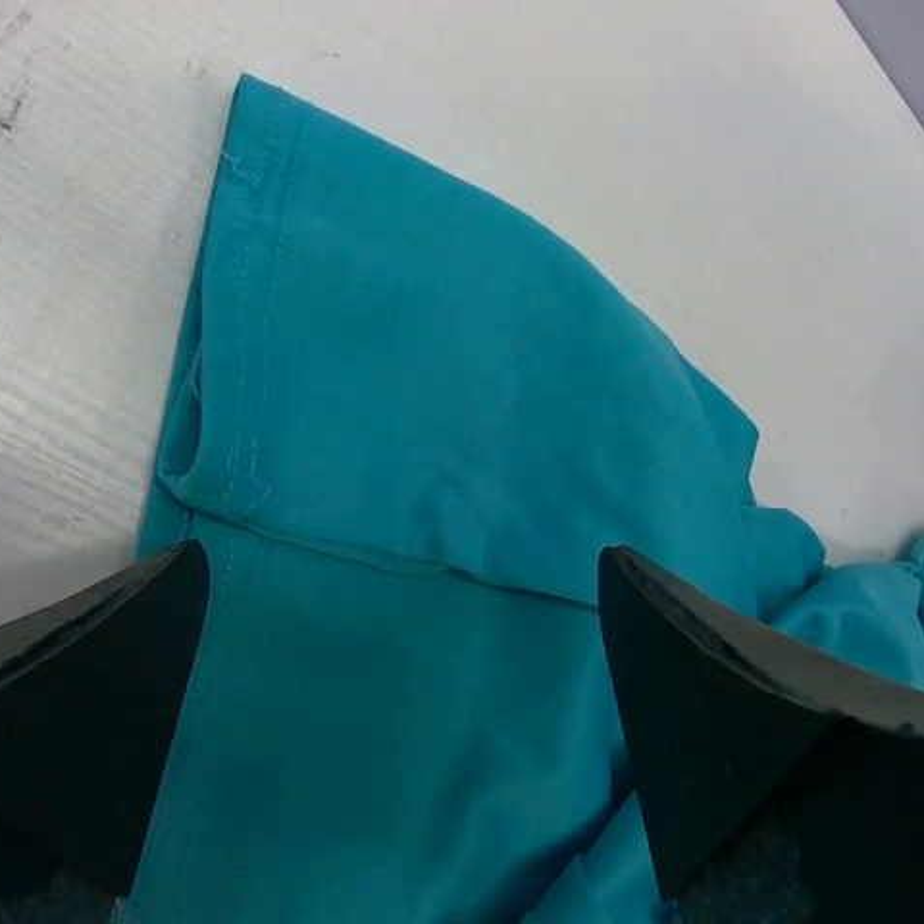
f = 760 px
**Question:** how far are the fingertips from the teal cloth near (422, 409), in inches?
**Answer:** The straight-line distance between the gripper tips and the teal cloth is 2.6 inches.

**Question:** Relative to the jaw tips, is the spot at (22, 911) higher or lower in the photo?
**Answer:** In the photo, the spot at (22, 911) appears lower than the jaw tips.

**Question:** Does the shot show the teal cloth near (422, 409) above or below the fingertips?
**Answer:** The teal cloth near (422, 409) appears above the fingertips in the shot.

